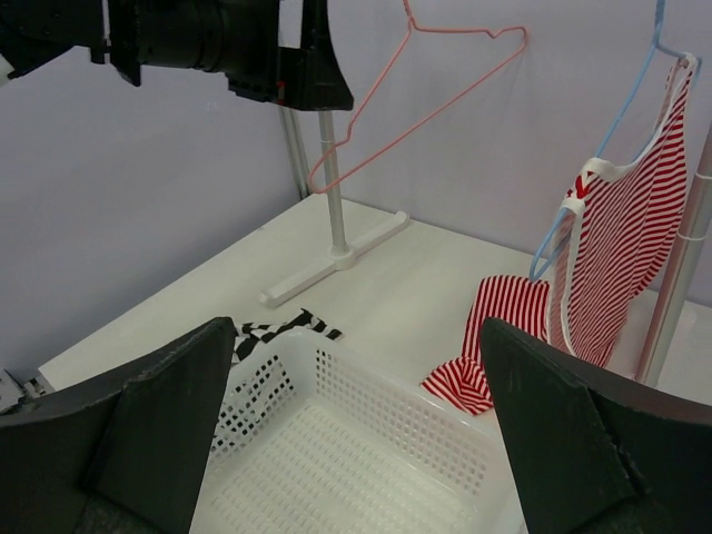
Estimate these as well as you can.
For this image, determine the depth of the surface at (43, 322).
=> That's 768 millimeters.
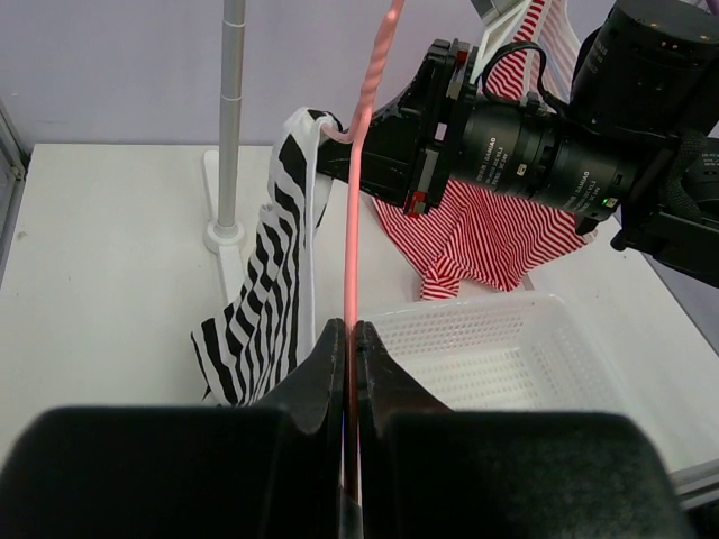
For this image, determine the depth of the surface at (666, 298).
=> That's 827 millimeters.
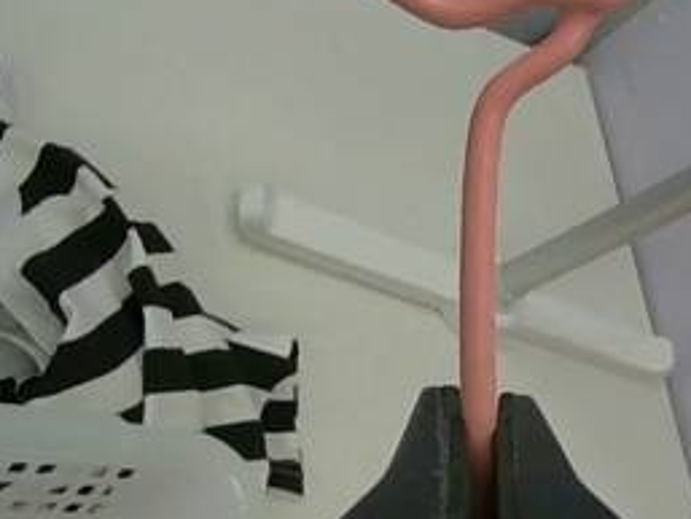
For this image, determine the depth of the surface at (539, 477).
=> That's 106 millimeters.
